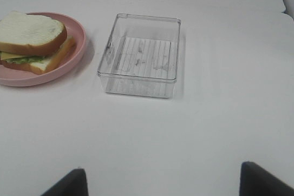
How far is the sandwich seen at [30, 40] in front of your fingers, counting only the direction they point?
About 38.7 centimeters.
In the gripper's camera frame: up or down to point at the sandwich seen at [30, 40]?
I'd say up.
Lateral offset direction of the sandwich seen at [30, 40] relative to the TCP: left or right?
Pretty sure it's left.
